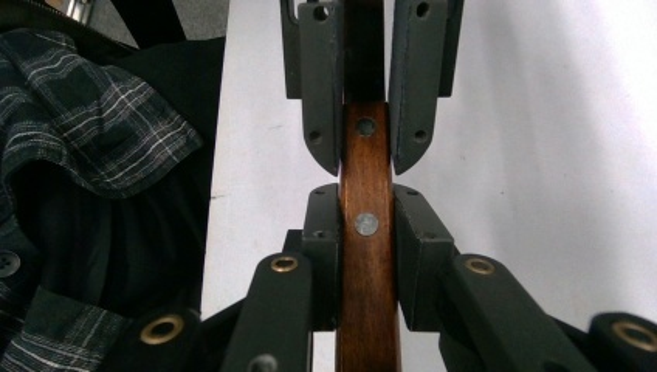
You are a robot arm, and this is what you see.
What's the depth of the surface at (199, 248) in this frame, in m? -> Roughly 0.263 meters.
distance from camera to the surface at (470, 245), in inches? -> Close to 5.5 inches.
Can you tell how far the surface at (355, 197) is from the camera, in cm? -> 7.7 centimeters or so.
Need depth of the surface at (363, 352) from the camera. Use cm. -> That's 6.6 centimeters.
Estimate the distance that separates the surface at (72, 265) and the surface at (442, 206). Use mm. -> Looks like 232 millimeters.
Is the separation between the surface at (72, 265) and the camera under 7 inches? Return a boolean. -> false
